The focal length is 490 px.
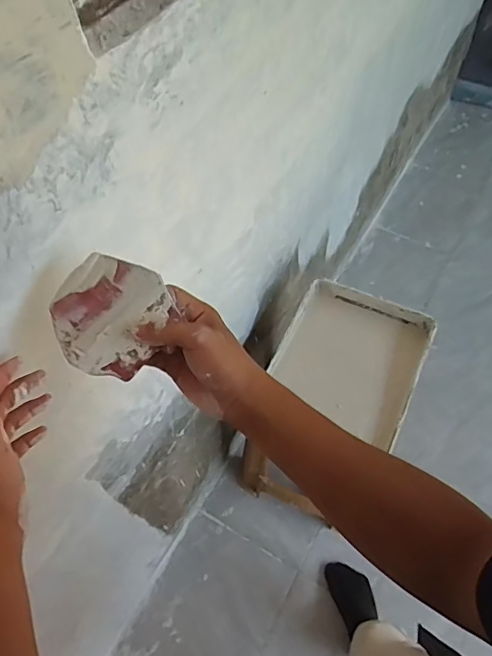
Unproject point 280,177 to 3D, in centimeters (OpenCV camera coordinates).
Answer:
(5.8, -25.5, 83.4)

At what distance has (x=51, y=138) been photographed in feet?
1.256

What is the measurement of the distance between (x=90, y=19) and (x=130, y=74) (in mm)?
50

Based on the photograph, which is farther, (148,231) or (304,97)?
(304,97)

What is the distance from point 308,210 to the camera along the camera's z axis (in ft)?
3.516

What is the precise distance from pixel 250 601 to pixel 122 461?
66.0 cm

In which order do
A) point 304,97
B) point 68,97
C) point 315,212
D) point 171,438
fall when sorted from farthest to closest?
point 315,212
point 171,438
point 304,97
point 68,97

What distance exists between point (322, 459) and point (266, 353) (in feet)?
2.772

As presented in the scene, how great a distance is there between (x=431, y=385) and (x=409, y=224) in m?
0.650

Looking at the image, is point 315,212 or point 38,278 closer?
point 38,278

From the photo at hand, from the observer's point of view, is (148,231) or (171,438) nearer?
(148,231)

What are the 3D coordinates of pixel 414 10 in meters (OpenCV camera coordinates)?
(0.387, -0.731, 1.129)

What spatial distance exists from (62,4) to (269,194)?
51.4 cm

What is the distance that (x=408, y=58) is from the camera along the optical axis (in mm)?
1247

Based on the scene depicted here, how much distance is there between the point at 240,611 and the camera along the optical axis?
1.198 meters

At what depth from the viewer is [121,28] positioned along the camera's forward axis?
412 mm

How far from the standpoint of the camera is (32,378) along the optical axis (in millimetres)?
442

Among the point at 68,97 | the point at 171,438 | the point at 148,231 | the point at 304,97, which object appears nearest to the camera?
the point at 68,97

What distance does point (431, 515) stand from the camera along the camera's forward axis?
38.6 centimetres

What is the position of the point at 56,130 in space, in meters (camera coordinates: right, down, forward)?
(-0.148, -0.154, 0.384)

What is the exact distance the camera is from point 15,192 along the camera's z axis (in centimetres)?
37.6

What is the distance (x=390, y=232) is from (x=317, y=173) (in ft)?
2.740

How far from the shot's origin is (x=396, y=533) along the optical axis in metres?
0.391
